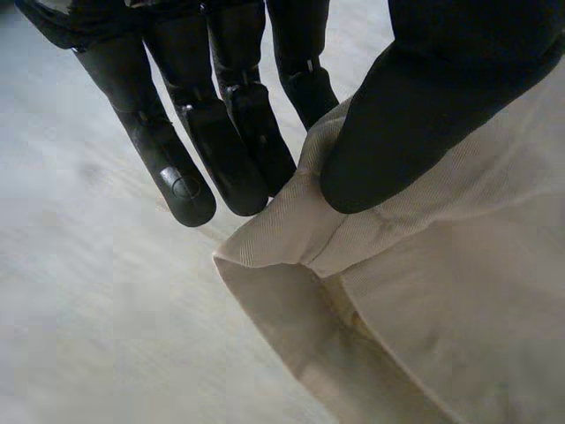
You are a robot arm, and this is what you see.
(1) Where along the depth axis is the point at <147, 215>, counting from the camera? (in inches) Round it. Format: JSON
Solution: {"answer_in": 28}
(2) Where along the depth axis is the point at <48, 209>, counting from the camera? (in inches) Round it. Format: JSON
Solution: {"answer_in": 30}
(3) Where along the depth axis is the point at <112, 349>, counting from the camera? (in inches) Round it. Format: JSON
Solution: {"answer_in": 23}
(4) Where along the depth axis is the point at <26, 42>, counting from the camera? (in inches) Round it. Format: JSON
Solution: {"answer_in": 42}
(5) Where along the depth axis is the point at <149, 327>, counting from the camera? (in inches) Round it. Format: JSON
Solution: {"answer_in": 24}
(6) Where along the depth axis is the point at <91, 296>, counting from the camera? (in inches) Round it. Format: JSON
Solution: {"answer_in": 25}
